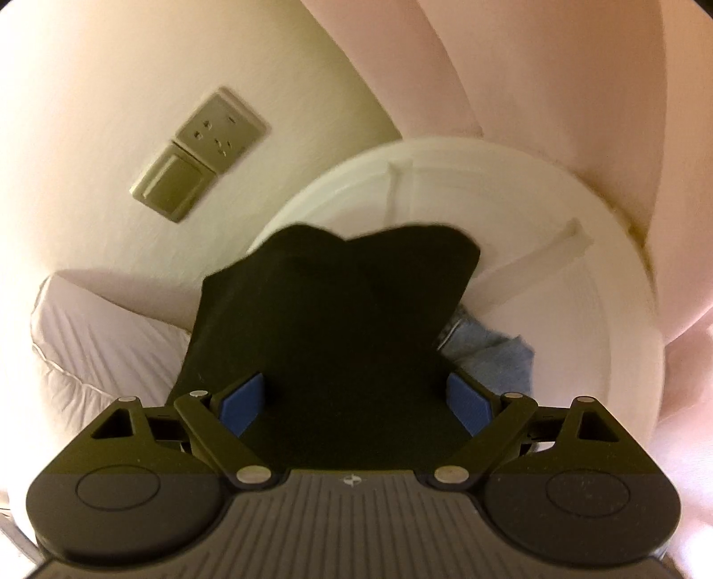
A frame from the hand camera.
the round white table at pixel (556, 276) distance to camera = 22 centimeters
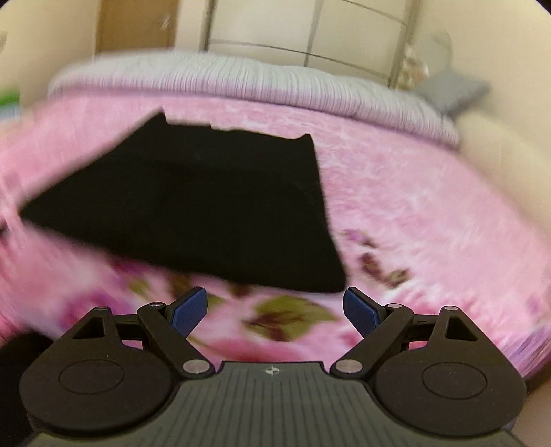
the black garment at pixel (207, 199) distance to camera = 31 centimeters
